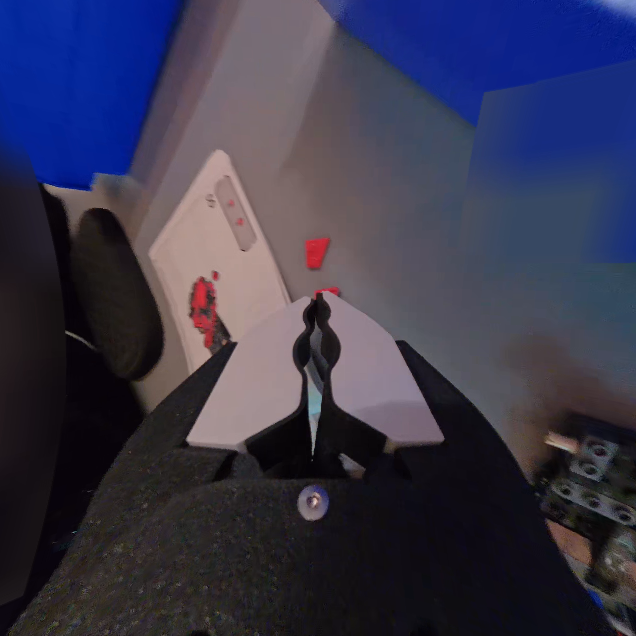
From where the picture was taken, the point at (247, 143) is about 17.5 centimetres away.
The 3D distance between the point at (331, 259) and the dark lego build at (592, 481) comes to 14.5 centimetres.
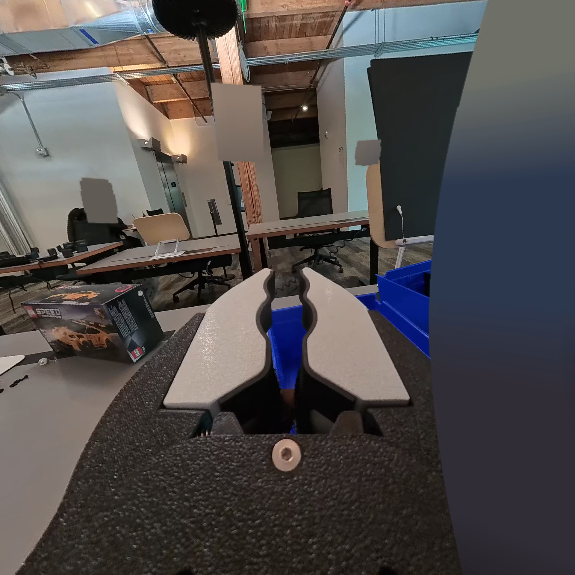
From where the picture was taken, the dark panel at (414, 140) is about 61.1 centimetres away.
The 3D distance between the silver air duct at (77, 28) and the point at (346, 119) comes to 363.9 centimetres.
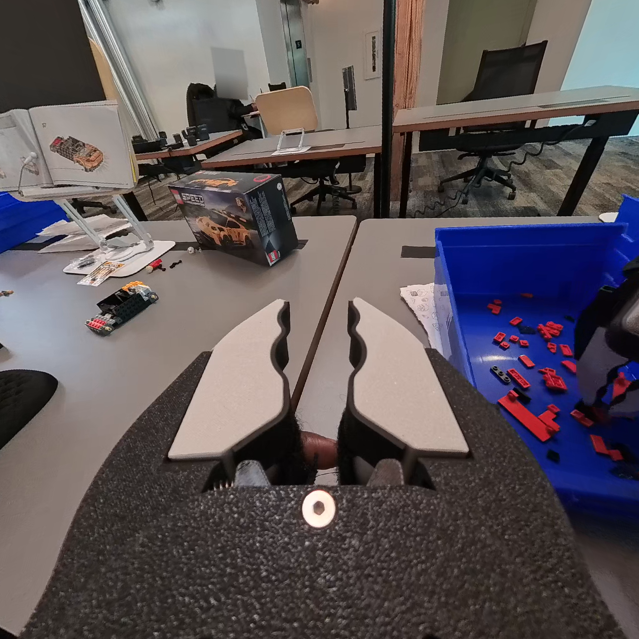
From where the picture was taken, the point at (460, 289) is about 41.1 centimetres away.
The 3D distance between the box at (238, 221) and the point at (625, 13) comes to 498.6 centimetres.
